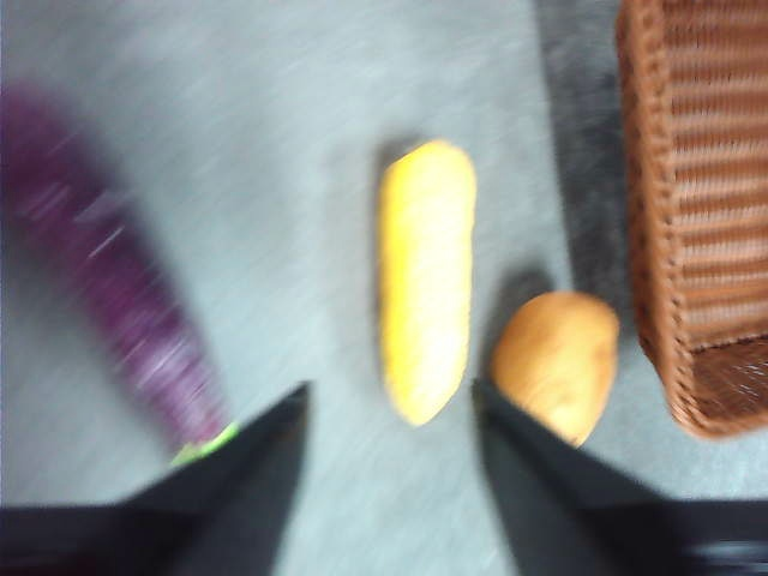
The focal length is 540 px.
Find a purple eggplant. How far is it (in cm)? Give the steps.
Pixel: (63, 207)
Opposite edges: (72, 287), (143, 239)
Size in pixels = sqrt((143 - 72)**2 + (287 - 239)**2) = 86 px
True size ~ 3.0 cm
Depth = focal length * true size / size in pixels = 540 * 3.0 / 86 = 18.8 cm
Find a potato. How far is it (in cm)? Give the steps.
Pixel: (553, 366)
Opposite edges: (504, 331), (611, 384)
Size in pixels = sqrt((611 - 504)**2 + (384 - 331)**2) = 119 px
True size ~ 6.3 cm
Depth = focal length * true size / size in pixels = 540 * 6.3 / 119 = 28.6 cm
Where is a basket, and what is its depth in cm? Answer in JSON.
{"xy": [691, 57], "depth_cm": 39.4}
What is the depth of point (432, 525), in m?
0.293
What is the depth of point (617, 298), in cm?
37.5
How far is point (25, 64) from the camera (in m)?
0.216
